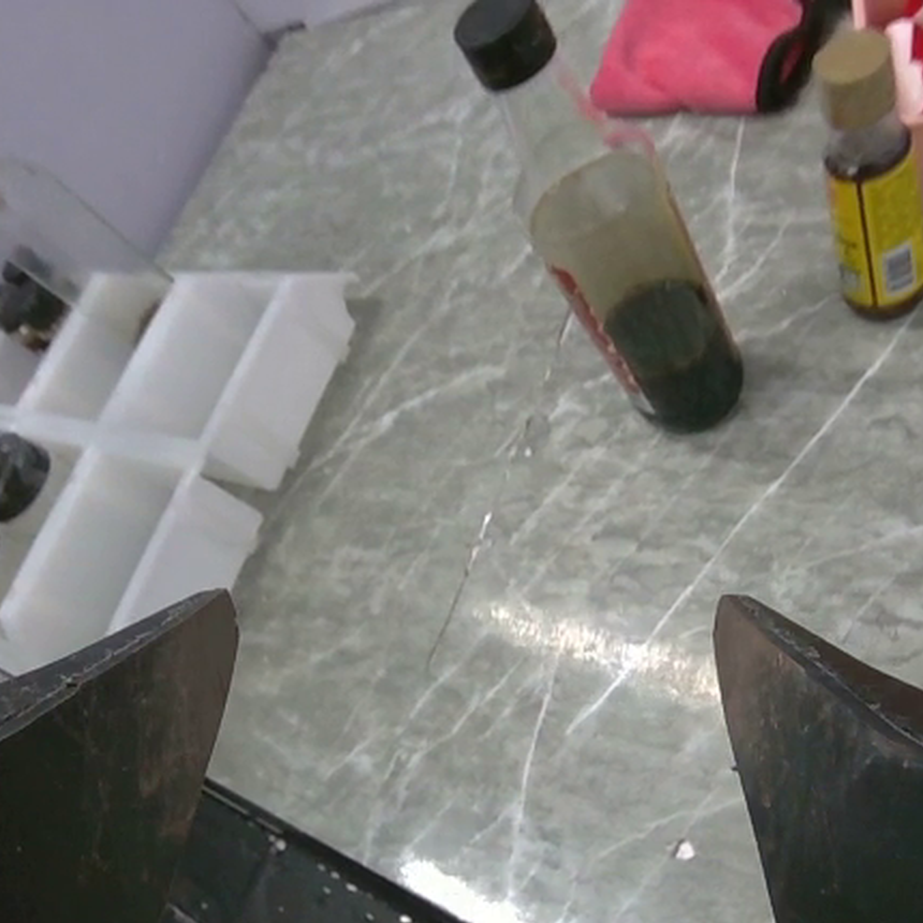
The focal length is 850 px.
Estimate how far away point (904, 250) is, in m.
0.404
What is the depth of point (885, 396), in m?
0.430
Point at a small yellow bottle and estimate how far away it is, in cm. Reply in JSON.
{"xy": [872, 166], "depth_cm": 36.4}
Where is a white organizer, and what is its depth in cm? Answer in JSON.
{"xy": [174, 387], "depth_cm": 63.9}
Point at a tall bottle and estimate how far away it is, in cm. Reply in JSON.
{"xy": [595, 202], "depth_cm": 33.5}
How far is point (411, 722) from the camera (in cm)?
48.0
